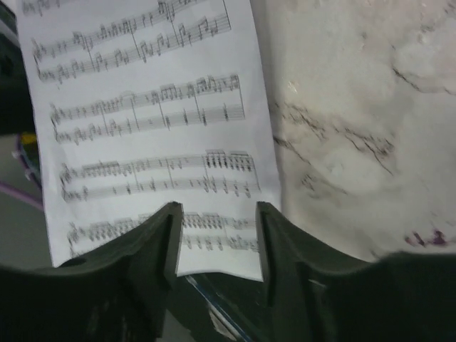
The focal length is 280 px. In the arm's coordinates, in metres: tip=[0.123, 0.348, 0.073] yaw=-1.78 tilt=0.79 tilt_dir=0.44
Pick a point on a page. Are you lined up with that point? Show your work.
Page: at (147, 92)
Going straight down, the gripper lands at: (265, 181)
Offset right in the picture ~ -0.087 m
Offset up in the picture ~ 0.062 m
Picture right, in the arm's axes = (cos(yaw), sin(yaw)) = (cos(-1.78), sin(-1.78)) = (-0.208, -0.978)
Picture up, in the arm's axes = (-sin(yaw), cos(yaw)) = (0.978, -0.208)
Move = offset right * picture right + offset up * picture up = -0.087 * (-0.208, -0.978) + 0.062 * (0.978, -0.208) = (0.079, 0.072) m
Target = tip + move = (0.123, 0.348) + (0.079, 0.072) = (0.202, 0.420) m
Length of the move = sqrt(0.079**2 + 0.072**2) = 0.107 m
Lined up (within 0.02 m)? 0.107 >= 0.02, so no
